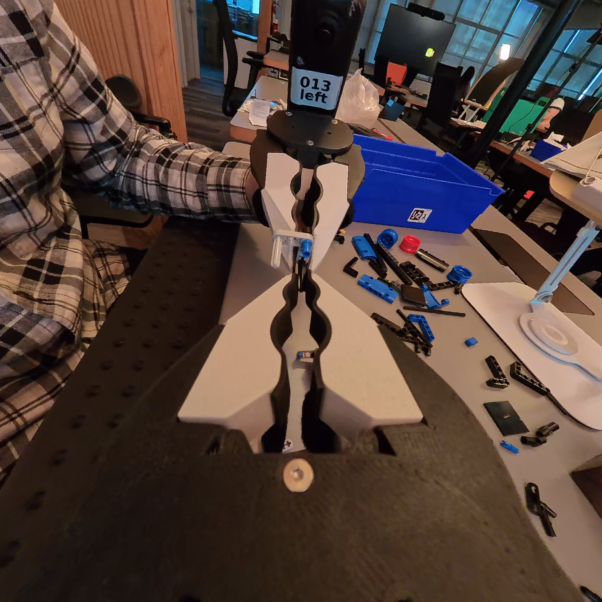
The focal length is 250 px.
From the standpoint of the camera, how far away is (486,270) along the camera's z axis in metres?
0.468

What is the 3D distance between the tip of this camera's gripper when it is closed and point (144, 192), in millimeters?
296

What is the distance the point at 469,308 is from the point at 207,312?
0.369 meters

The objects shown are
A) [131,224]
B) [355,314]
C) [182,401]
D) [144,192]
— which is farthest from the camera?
[131,224]

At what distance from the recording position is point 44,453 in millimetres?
160

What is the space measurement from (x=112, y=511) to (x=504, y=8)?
8.629 metres

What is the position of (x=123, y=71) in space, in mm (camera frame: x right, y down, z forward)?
(-353, -454, 501)

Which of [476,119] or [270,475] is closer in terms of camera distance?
[270,475]

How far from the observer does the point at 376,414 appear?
0.064 m

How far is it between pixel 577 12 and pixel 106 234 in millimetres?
8850

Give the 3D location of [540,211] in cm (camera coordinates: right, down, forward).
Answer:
(292.2, -109.3, 308.3)

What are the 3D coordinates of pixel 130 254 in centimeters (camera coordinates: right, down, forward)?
(-29.3, -8.0, 43.5)

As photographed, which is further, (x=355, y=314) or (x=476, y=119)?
(x=476, y=119)

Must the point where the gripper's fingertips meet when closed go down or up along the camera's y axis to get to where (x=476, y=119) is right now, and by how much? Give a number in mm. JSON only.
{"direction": "up", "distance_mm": 1858}

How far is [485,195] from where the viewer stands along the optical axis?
47.9 cm

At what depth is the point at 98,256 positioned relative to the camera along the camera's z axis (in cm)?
39.5

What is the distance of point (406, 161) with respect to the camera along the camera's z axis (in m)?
0.610

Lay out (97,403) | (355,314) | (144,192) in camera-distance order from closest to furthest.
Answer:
(355,314) → (97,403) → (144,192)

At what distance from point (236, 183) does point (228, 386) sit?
0.291 meters

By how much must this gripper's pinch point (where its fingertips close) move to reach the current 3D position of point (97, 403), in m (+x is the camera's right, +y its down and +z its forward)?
(-0.149, 0.090, 0.031)

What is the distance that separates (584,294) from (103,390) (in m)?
0.742

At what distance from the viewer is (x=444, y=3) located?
4.972 meters

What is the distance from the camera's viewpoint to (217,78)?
182.34 inches

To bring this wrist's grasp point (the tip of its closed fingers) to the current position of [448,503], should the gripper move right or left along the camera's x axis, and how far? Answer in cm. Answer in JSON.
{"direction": "right", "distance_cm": 2.6}

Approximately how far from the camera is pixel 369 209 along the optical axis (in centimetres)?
47.7

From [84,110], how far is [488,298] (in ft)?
1.886

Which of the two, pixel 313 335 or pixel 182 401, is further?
pixel 313 335
